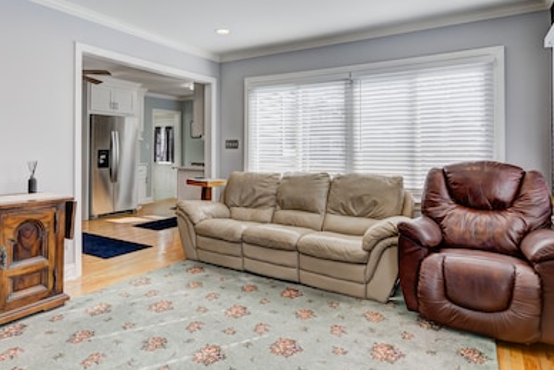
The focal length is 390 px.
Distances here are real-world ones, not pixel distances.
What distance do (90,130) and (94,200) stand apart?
1238 millimetres

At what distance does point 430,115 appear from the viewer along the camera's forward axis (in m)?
4.01

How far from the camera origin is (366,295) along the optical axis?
319 centimetres

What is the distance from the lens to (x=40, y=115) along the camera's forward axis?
3224 millimetres

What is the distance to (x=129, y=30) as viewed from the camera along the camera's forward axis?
394 cm

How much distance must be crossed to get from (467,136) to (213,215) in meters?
2.72

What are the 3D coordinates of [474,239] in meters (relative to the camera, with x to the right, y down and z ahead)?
(1.46, 0.39, 3.00)

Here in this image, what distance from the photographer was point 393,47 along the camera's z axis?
4.14 metres

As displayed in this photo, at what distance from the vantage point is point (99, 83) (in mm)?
6455

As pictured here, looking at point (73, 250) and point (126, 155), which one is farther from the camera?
point (126, 155)

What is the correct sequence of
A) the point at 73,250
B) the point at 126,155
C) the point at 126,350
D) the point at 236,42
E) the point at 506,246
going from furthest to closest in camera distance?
the point at 126,155 > the point at 236,42 > the point at 73,250 > the point at 506,246 > the point at 126,350

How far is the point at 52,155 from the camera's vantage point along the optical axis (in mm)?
3349

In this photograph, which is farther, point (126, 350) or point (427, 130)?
point (427, 130)

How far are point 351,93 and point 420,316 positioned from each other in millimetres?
2545

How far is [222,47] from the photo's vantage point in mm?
4878

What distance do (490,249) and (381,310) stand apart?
0.91 meters

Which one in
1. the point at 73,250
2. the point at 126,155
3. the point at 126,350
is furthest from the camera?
the point at 126,155

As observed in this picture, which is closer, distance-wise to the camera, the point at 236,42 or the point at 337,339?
the point at 337,339

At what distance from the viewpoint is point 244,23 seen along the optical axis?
3.93 metres

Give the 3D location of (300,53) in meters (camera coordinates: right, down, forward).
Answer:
(0.29, -1.68, 4.75)

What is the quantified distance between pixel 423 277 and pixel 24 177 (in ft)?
10.6

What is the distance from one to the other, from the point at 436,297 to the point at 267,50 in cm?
356

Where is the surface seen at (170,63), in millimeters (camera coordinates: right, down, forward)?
(-1312, -1497, 4531)
